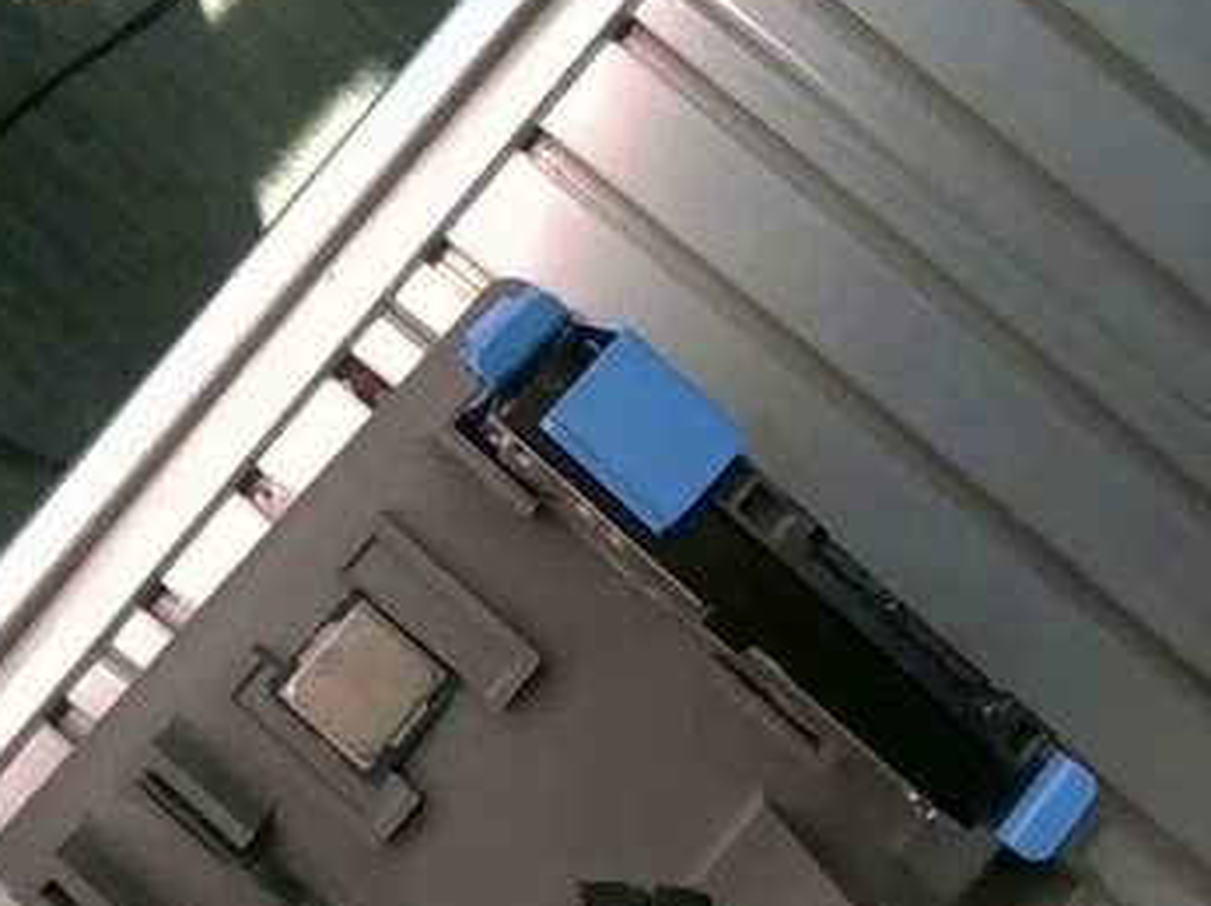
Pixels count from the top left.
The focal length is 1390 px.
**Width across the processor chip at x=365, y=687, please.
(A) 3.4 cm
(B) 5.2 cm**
(A) 3.4 cm

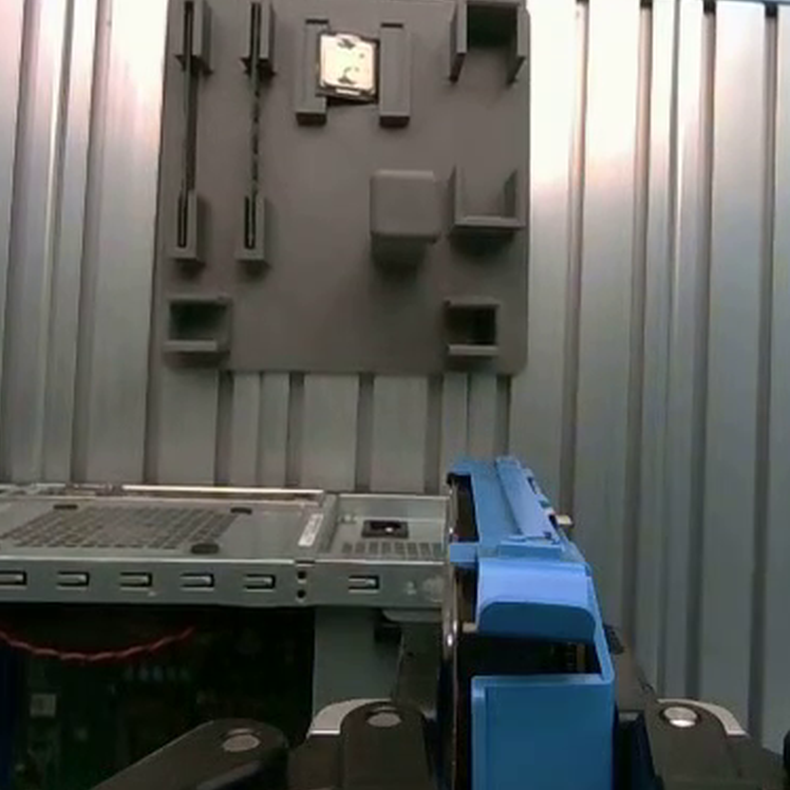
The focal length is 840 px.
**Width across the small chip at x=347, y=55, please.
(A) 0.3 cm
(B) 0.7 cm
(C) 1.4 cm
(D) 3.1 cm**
(D) 3.1 cm

